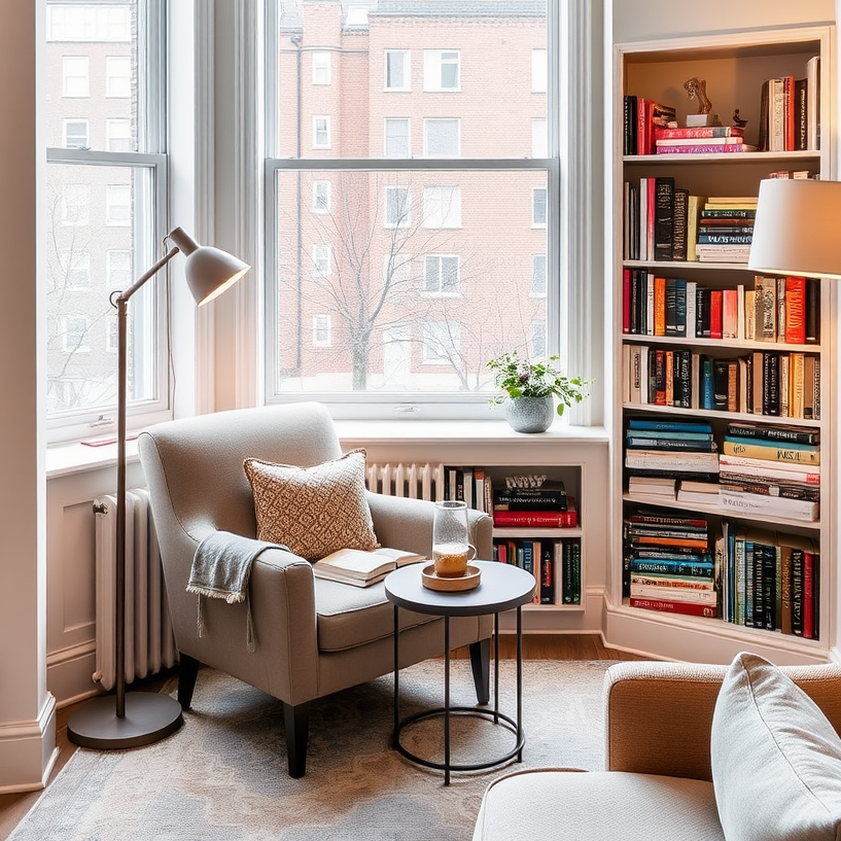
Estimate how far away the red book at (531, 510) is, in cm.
378.5
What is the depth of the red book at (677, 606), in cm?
362.9
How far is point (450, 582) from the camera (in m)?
2.779
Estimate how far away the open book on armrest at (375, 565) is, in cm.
310.0
